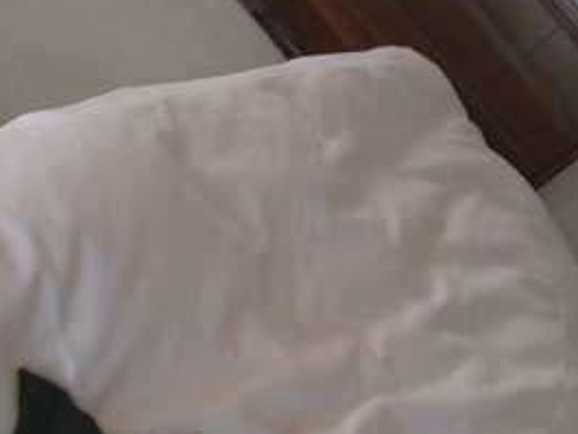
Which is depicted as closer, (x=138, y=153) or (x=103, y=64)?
(x=138, y=153)

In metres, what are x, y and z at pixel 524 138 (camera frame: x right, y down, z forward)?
(0.824, -0.270, 3.103)

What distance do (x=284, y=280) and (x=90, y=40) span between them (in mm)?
563

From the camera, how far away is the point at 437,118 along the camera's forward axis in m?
1.43

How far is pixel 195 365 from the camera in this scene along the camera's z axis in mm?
479

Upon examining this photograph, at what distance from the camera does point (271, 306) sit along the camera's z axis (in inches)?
23.88

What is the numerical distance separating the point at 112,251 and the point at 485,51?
281.5cm

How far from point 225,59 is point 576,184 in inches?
97.70

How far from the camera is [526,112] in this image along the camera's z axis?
3.08 m

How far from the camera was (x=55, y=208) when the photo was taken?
1.334 feet

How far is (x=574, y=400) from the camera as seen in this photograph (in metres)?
0.98

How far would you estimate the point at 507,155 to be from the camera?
10.293 ft

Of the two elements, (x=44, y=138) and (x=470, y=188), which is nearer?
(x=44, y=138)

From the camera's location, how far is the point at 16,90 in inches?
34.25

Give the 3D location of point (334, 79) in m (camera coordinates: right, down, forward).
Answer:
(0.053, -0.158, 1.026)

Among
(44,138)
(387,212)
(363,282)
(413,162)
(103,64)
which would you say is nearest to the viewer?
(44,138)

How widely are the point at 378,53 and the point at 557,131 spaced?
6.201 ft

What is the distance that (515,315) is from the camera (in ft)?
3.34

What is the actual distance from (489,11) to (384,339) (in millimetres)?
2537

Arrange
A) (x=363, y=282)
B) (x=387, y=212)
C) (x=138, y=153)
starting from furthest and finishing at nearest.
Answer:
(x=387, y=212) > (x=363, y=282) > (x=138, y=153)

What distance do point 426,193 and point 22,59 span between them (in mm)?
510

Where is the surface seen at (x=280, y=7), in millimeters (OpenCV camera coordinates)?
(-34, -753, 3203)

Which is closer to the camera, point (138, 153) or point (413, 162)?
point (138, 153)
